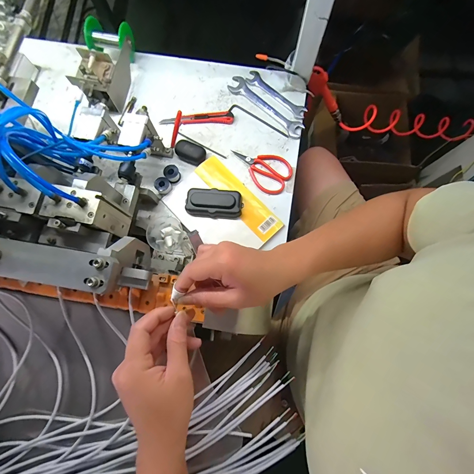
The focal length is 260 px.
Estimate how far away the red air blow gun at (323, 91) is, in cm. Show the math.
Edges: (318, 66), (337, 123)
Real size parallel to the image plane ≈ 15.0 cm
Size in the image = √((337 - 318)² + (123 - 66)²) = 60 px
Distance from the camera = focal length × real size / size in the image = 260 × 15.0 / 60 = 65.0 cm
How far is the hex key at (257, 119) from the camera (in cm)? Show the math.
Edges: (228, 109), (288, 136)
Real size parallel to the image plane ≈ 14.1 cm
Size in the image = √((288 - 228)² + (136 - 109)²) = 66 px
Distance from the camera = focal length × real size / size in the image = 260 × 14.1 / 66 = 55.5 cm
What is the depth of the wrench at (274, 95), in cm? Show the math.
Edges: (249, 72), (304, 113)
Real size parallel to the image plane ≈ 15.1 cm
Size in the image = √((304 - 249)² + (113 - 72)²) = 69 px
Distance from the camera = focal length × real size / size in the image = 260 × 15.1 / 69 = 56.9 cm
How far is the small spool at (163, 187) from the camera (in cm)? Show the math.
Edges: (156, 178), (168, 193)
Real size parallel to the image plane ≈ 3.7 cm
Size in the image = √((168 - 156)² + (193 - 178)²) = 19 px
Distance from the camera = focal length × real size / size in the image = 260 × 3.7 / 19 = 50.6 cm
